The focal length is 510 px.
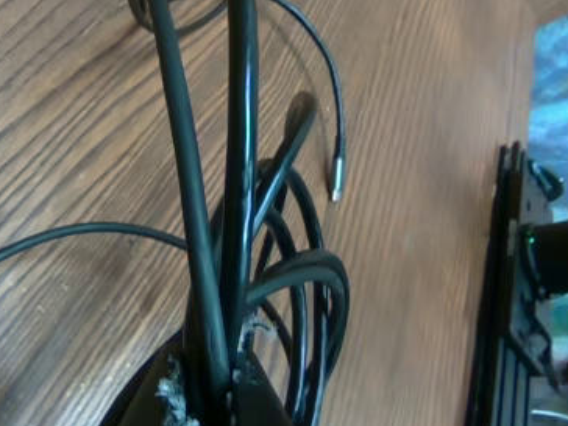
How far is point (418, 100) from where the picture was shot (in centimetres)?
47.7

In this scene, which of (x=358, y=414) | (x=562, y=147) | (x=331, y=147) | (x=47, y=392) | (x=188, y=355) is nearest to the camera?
(x=188, y=355)

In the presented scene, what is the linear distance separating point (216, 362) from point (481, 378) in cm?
38.4

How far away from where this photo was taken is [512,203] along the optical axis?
52.6 centimetres

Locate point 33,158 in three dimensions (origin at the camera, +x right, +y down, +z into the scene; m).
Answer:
(-0.103, -0.022, 0.197)

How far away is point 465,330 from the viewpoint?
43.4 cm

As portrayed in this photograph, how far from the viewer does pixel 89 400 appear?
0.194 m

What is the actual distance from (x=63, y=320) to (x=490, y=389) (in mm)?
331

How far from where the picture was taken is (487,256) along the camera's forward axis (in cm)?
49.6

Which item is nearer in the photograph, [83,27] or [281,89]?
[83,27]

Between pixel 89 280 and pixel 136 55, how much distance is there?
0.384ft

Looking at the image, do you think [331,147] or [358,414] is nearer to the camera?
[358,414]

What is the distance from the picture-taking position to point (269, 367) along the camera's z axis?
0.270 metres

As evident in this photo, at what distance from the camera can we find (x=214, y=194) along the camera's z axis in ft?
0.875

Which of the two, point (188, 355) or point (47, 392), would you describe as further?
point (47, 392)

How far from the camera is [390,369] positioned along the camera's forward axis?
346mm

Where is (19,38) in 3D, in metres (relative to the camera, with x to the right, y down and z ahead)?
(-0.114, -0.076, 0.203)

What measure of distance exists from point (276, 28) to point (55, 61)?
172mm

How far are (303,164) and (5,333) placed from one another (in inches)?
8.06

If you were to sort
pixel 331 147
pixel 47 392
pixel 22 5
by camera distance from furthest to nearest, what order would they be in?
pixel 331 147 → pixel 22 5 → pixel 47 392

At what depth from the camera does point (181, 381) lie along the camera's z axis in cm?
7.7

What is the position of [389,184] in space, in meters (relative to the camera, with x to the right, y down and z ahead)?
(0.079, -0.022, 0.401)

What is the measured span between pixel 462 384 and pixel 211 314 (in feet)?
1.223
